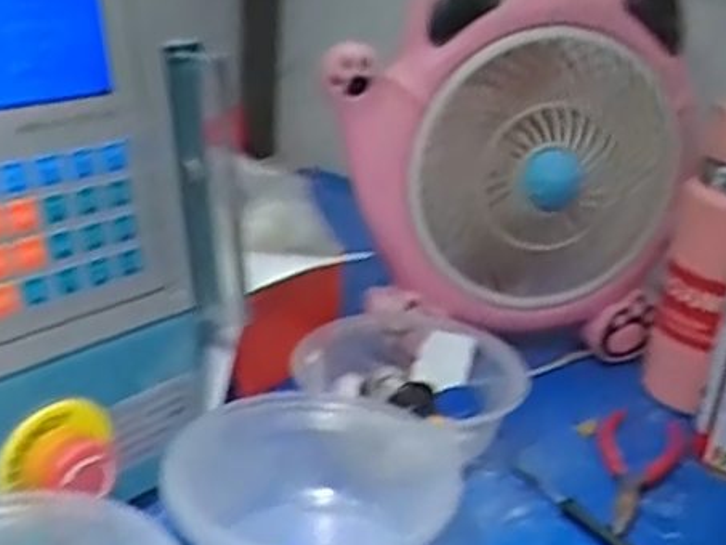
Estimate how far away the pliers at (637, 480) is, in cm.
58.4
